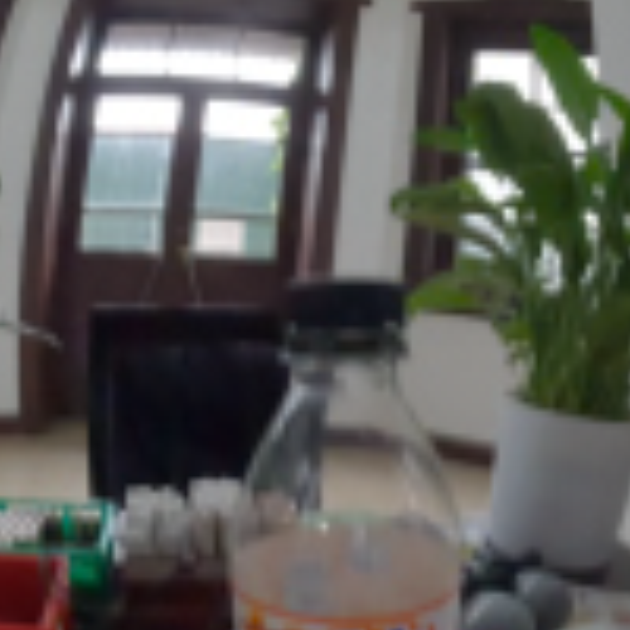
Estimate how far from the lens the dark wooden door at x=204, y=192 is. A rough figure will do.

3.6 meters

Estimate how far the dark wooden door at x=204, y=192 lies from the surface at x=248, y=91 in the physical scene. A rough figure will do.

0.8 meters

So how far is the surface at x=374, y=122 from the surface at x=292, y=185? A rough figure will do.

0.7 meters

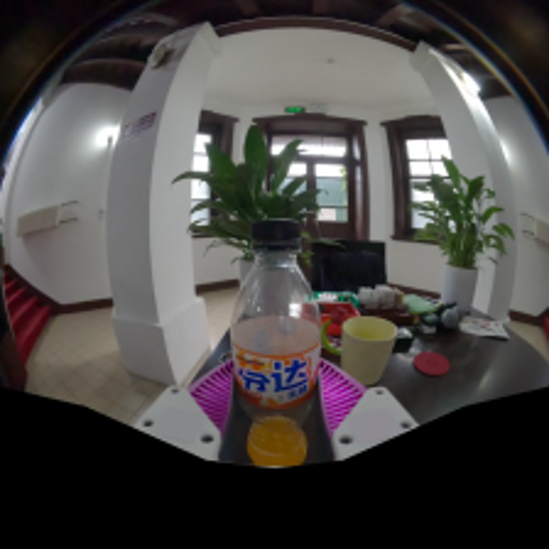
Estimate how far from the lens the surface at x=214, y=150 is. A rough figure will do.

0.5 meters

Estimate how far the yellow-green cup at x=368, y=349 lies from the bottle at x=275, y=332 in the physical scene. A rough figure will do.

0.2 meters

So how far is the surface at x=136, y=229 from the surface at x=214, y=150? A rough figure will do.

0.8 meters

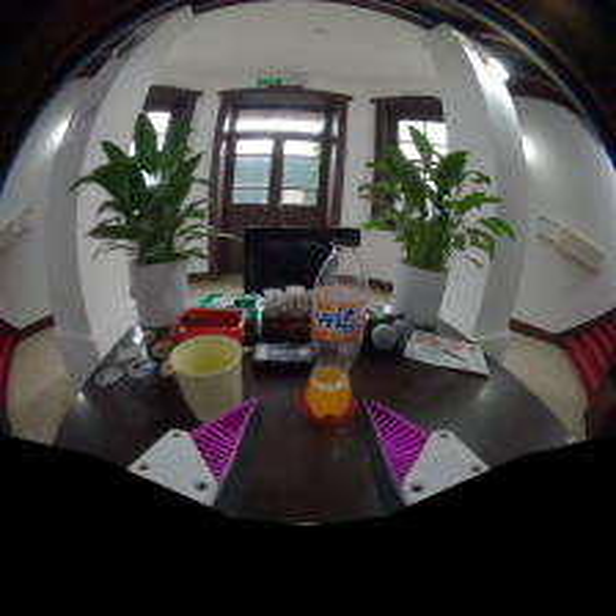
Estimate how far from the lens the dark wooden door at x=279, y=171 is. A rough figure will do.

3.3 meters

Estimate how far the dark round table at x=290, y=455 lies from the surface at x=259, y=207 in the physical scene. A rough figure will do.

3.8 meters

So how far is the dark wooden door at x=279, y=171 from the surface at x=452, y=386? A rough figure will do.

3.7 meters

